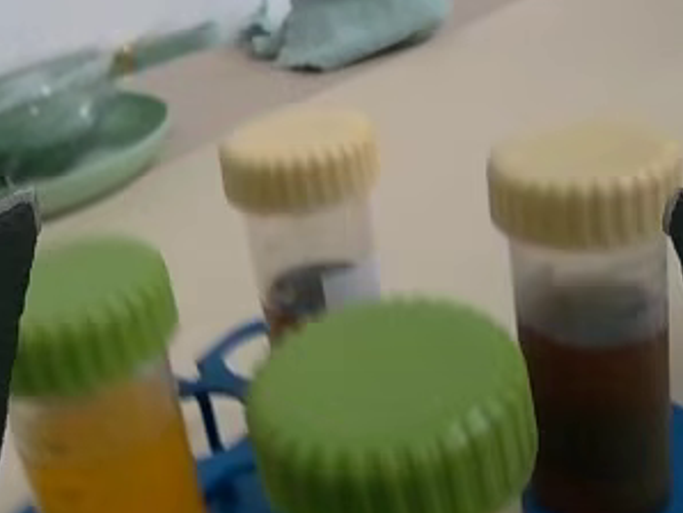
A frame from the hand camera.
### How wide is the cream cap at <583, 186>, for grasping purposes? Report lengths in cm.
~3.1 centimeters

### How far is the cream cap at <583, 186> away from the green cap at <390, 413>? Report lengths in cm.
~6.3 centimeters

### Does the cream cap at <583, 186> or the green cap at <390, 413> sit farther from the camera?
the cream cap

